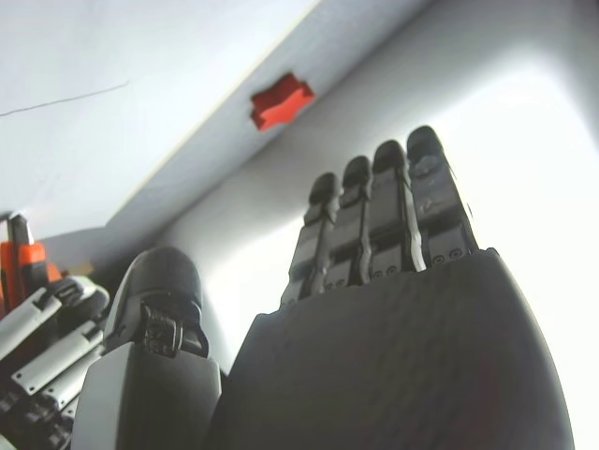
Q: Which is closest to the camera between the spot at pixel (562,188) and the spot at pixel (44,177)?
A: The spot at pixel (44,177)
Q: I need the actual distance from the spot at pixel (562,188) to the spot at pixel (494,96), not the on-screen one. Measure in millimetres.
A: 106 mm
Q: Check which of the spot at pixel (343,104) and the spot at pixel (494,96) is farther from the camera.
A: The spot at pixel (343,104)
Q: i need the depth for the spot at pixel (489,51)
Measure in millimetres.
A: 267 mm
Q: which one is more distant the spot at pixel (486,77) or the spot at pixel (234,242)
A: The spot at pixel (234,242)
